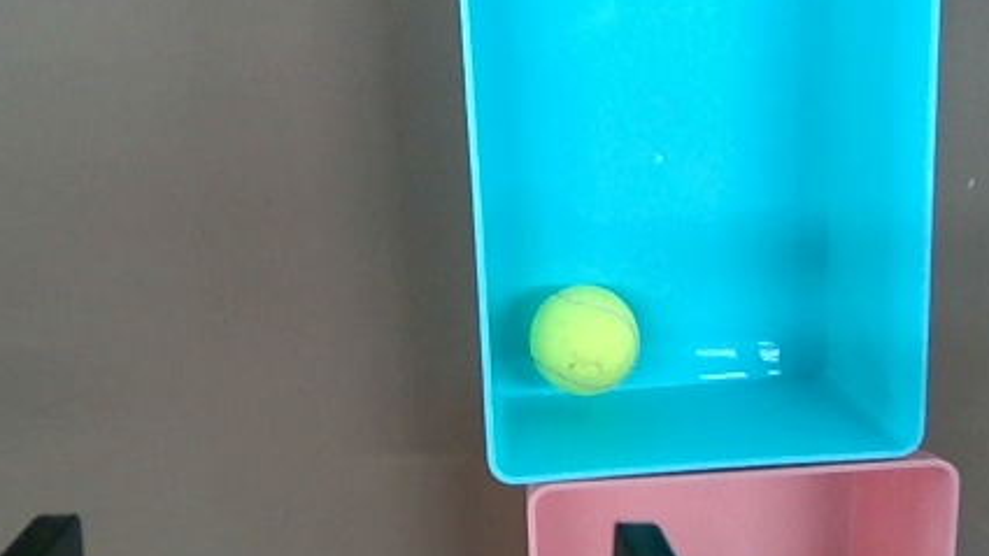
Q1. What's the approach-axis offset to the ball from the fingertips (m)?
A1. 0.354 metres ahead.

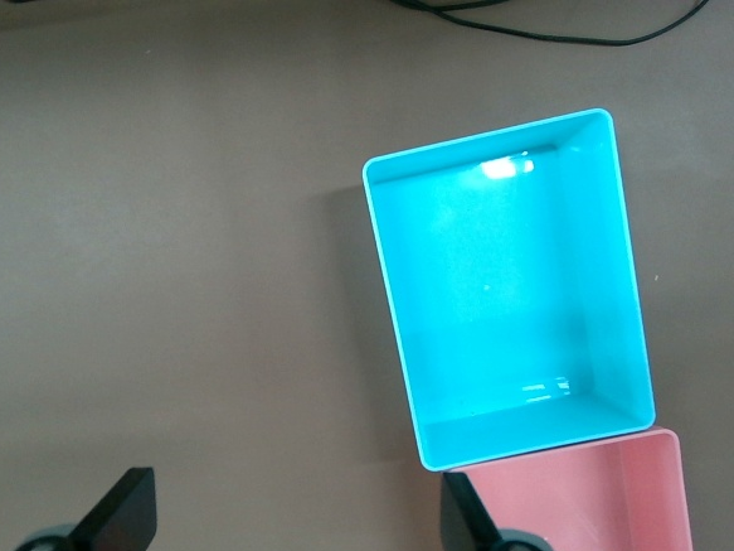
Q2. What's the approach-axis offset to the blue bin at (635, 304) from the fingertips (m)?
A2. 0.311 metres ahead.

